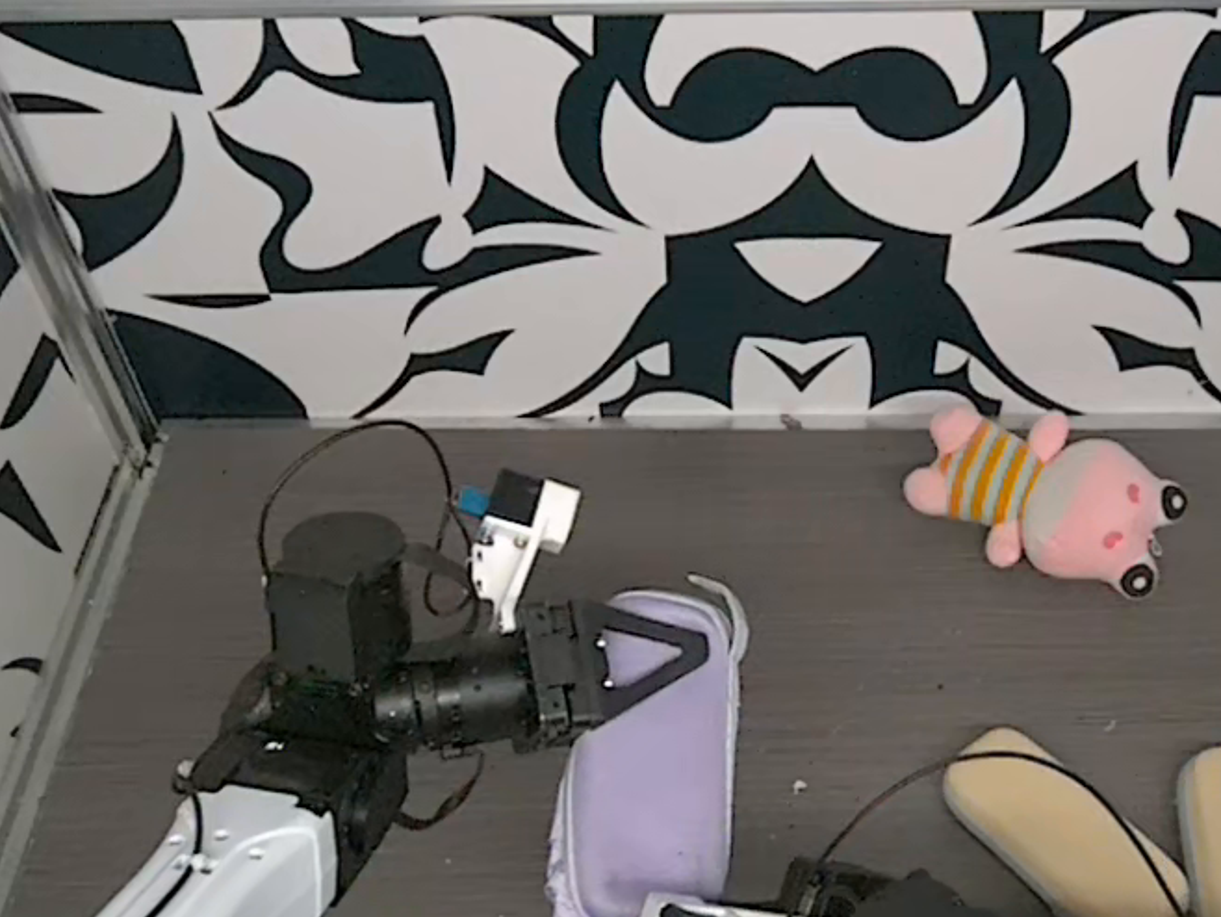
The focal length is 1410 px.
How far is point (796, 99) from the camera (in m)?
1.036
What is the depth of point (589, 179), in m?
1.084
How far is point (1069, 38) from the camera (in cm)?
100.2
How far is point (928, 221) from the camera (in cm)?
111.7
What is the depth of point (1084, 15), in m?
0.997
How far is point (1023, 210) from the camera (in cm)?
111.4
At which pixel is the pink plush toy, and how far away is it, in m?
(1067, 505), 1.094 m
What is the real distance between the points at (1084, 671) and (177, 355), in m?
0.799
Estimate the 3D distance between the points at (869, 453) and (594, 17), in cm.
44.5
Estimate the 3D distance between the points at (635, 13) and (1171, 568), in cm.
58.1
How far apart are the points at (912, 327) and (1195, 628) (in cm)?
34.4
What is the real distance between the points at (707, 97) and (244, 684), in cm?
58.3
